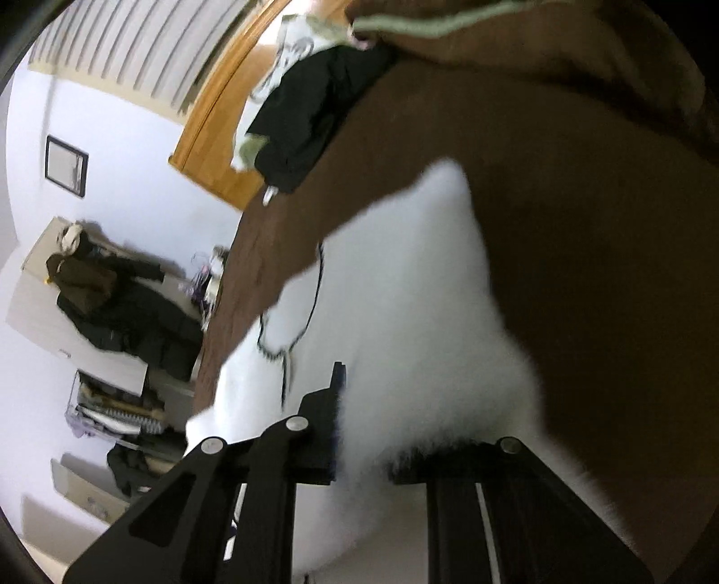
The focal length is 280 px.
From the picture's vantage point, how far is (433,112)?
0.28 m

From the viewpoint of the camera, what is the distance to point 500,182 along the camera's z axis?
17.1 centimetres

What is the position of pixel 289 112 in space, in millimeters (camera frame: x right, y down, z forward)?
(-177, -478, 588)

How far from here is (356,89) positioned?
21.06 inches

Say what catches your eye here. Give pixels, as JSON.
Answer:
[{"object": "brown blanket", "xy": [562, 55]}, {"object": "white garment", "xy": [395, 313]}]

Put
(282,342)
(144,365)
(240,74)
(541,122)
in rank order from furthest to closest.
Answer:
1. (144,365)
2. (240,74)
3. (282,342)
4. (541,122)

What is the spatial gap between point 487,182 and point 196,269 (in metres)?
1.86

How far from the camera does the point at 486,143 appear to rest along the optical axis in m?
0.20

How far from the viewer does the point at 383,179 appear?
309mm

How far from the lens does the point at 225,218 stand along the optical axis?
1349 mm

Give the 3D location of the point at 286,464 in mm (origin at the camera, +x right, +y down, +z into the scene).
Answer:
(-19, 45, 63)

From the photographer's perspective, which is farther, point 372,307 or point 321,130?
point 321,130

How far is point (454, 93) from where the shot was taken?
258 millimetres

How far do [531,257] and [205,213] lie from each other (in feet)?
5.10

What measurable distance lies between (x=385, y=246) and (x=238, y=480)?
215mm

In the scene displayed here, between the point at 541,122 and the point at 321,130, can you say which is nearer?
the point at 541,122

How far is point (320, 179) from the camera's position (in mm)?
501

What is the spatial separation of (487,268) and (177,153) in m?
1.32
